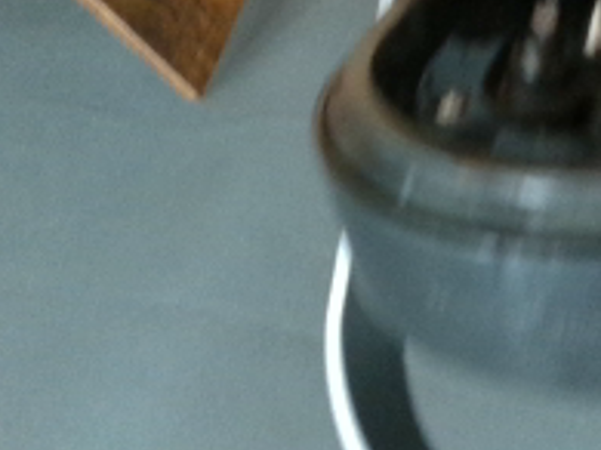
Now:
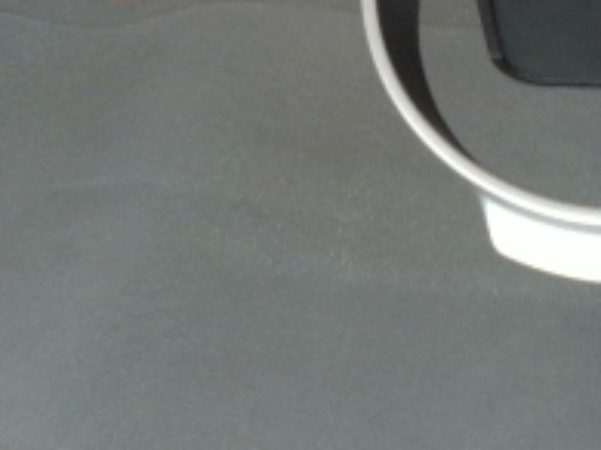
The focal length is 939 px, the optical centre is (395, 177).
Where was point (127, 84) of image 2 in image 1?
[198, 196]
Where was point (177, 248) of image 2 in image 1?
[233, 380]
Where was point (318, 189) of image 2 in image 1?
hidden
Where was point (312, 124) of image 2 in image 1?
hidden
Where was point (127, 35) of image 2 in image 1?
[202, 142]
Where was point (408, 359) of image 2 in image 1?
out of view
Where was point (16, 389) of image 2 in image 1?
out of view
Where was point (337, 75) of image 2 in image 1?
hidden
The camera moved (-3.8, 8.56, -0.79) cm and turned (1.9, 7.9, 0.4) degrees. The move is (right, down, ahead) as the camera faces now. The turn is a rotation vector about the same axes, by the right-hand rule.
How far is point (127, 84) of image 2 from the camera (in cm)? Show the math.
Same point in image 1: (198, 196)
Lens distortion: small
With the camera's turn undone = (198, 196) rotated by (-1.9, -7.9, -0.4) degrees = (58, 231)
Disparity in y = 231 − 84 = 147 px
Pixels from centre = 231 − 177 = 54 px
Depth = (focal length × move down − pixels from centre × move ahead) ÷ disparity = (939 × 8.56 − 54 × (-0.79)) ÷ 147 = (8037.84 − (-42.66)) ÷ 147 = 8080.5 ÷ 147 = 55.0 cm
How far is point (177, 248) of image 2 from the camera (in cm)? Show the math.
Same point in image 1: (233, 380)
Lens distortion: small
With the camera's turn undone = (233, 380) rotated by (-1.9, -7.9, -0.4) degrees = (95, 422)
Disparity in y = 422 − 248 = 174 px
Pixels from centre = 422 − 177 = 245 px
Depth = (focal length × move down − pixels from centre × move ahead) ÷ disparity = (939 × 8.56 − 245 × (-0.79)) ÷ 174 = (8037.84 − (-193.55)) ÷ 174 = 8231.39 ÷ 174 = 47.3 cm
